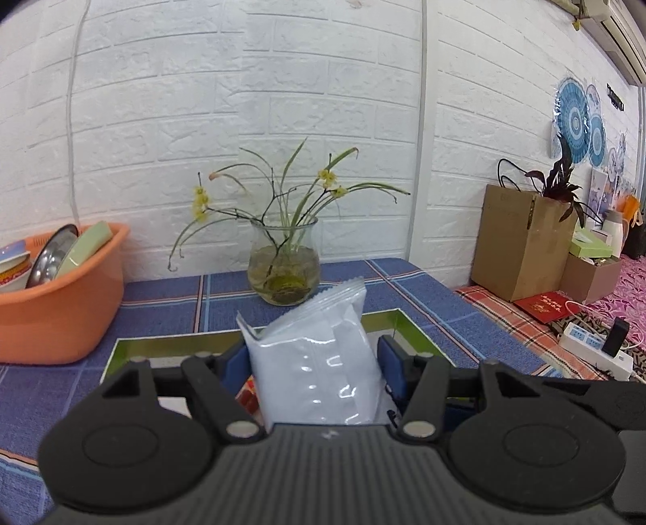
In this picture, how far from the camera is the pale snack packet at column 319, row 364? Reply in plain English.
=> About 12.5 centimetres from the camera.
please estimate depth for the box at column 408, row 323
Reply in plain English.
=> The camera is 27.7 centimetres from the box at column 408, row 323.
need distance the pale snack packet at column 319, row 364 to the box at column 408, row 323
Reply in plain English.
=> Approximately 17.0 centimetres.
